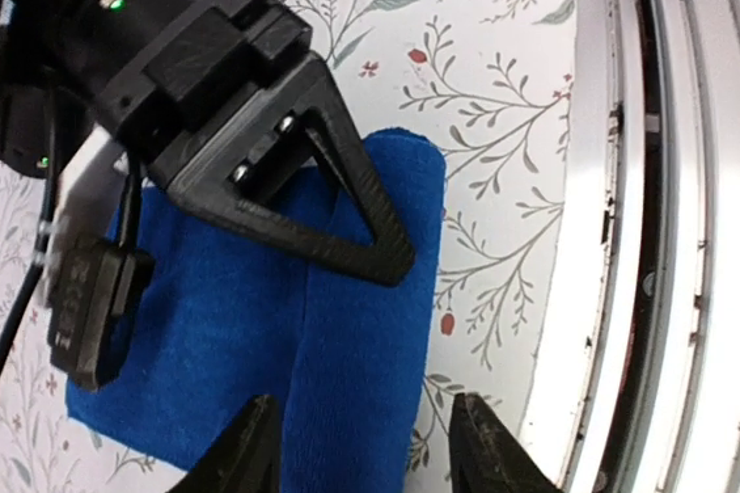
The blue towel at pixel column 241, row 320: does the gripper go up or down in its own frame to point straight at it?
down
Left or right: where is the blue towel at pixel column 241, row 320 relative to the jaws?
left
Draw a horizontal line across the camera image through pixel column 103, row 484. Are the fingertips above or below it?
above
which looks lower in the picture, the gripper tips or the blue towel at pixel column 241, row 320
the gripper tips
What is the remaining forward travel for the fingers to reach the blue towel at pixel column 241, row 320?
3.1 in
